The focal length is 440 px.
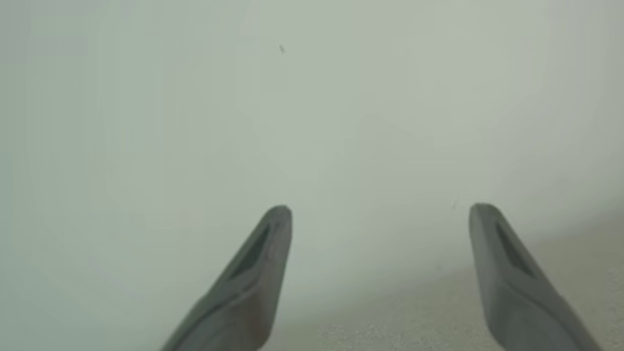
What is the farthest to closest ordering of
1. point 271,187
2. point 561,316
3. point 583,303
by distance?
point 271,187
point 583,303
point 561,316

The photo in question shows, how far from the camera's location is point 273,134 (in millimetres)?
513

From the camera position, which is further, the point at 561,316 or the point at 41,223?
the point at 41,223

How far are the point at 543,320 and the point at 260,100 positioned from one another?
17.80 inches

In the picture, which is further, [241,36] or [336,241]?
[336,241]

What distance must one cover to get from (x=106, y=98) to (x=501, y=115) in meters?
0.46

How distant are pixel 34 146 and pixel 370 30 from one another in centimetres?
37.0

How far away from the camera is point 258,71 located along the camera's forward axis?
492mm

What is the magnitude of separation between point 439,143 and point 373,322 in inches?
10.16

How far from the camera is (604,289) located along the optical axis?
36.5 cm

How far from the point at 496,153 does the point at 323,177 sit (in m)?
0.24

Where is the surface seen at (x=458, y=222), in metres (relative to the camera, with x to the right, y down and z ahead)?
(0.207, 0.065, 0.592)

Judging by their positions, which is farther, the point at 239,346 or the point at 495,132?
the point at 495,132

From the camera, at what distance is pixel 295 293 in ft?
1.89

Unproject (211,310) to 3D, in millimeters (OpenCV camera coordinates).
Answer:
(-18, 24, 80)

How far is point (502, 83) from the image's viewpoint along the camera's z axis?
544mm

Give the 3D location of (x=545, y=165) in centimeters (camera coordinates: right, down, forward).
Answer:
(33.8, -1.6, 59.3)

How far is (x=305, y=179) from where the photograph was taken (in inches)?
21.07

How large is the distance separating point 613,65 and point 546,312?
64.8 cm

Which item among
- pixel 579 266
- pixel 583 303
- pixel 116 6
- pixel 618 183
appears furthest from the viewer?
pixel 618 183

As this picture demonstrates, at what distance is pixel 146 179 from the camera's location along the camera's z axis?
0.50 m

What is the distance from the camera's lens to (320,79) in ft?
1.66

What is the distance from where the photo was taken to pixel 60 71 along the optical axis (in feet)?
1.52
